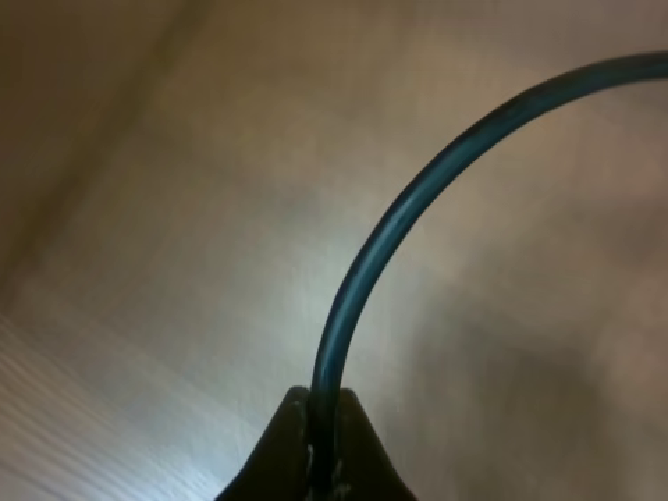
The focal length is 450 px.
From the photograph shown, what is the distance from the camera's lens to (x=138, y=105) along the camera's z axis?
226mm

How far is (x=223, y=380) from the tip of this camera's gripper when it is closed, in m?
0.11

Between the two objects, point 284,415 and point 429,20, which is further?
point 429,20

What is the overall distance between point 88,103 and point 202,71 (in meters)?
0.06

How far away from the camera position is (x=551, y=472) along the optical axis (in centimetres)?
16.5

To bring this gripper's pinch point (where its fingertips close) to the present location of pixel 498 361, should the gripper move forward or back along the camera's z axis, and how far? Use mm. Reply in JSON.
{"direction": "forward", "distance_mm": 80}

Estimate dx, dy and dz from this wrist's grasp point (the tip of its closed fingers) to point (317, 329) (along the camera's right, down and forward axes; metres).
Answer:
(-0.004, -0.001, 0.094)

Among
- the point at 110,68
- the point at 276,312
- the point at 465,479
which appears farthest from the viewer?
the point at 110,68

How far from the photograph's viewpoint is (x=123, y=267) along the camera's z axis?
0.690ft

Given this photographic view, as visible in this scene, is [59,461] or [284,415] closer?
[284,415]

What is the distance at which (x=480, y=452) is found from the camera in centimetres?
17.0

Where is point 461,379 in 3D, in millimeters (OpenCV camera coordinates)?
(50, 50, 176)

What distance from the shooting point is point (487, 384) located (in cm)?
17.4

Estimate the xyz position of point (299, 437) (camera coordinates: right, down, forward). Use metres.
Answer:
(-0.005, 0.029, 0.070)

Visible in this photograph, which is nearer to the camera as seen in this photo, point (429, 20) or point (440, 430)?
point (440, 430)

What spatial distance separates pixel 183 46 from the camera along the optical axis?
0.23 metres

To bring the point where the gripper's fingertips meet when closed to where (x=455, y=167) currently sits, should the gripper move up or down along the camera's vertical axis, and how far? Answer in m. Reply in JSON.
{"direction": "up", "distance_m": 0.050}

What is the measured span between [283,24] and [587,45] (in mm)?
139

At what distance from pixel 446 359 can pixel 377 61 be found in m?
0.14

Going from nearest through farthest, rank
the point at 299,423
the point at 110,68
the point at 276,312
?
the point at 299,423, the point at 276,312, the point at 110,68

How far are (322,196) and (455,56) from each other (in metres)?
0.09

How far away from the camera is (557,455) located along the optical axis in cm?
16.6

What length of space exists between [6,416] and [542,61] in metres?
0.29

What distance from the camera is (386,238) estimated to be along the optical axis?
0.09 metres

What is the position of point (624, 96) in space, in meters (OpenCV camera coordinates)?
(0.120, -0.064, 0.188)

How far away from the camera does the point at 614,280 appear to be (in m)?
0.17

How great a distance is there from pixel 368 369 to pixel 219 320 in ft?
0.22
